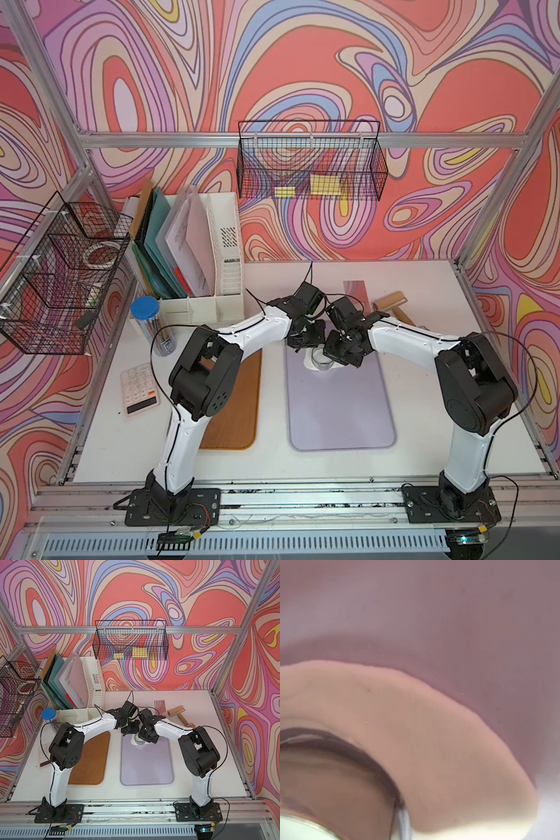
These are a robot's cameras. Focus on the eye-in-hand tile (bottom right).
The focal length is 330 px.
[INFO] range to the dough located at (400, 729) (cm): 10.7
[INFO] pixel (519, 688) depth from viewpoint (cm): 9.6
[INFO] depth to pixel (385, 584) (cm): 9.2
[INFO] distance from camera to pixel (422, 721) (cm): 10.5
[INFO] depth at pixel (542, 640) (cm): 9.1
